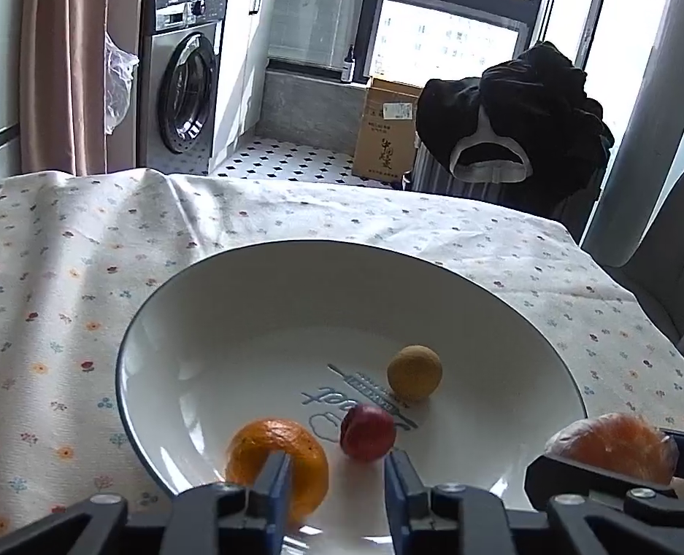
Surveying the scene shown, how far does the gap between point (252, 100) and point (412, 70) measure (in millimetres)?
843

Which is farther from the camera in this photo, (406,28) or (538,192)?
(406,28)

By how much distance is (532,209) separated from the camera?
1178 mm

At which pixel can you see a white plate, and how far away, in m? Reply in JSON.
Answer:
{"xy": [216, 315], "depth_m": 0.265}

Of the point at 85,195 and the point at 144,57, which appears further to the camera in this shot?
the point at 144,57

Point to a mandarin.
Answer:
[267, 457]

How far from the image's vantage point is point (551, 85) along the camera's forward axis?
1.101 meters

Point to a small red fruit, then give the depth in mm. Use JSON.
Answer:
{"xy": [367, 432], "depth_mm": 213}

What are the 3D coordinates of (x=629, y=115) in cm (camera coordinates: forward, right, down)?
(113.7, 68.6, -40.6)

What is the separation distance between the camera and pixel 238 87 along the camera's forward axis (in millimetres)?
2325

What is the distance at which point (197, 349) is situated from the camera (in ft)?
0.814

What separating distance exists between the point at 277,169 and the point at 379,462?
2289 mm

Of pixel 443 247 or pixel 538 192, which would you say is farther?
pixel 538 192

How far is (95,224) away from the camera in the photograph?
359 mm

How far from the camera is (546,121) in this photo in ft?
3.518

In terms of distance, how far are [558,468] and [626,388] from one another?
0.658 feet

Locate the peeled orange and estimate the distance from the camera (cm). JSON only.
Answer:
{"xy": [614, 448], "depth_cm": 16.5}

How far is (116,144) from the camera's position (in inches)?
57.35

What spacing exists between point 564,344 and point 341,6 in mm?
2676

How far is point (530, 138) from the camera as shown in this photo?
110.3 cm

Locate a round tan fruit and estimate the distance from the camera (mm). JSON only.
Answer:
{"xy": [414, 373], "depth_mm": 256}

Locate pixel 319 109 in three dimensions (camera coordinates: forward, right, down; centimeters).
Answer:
(270.8, -11.5, -87.1)
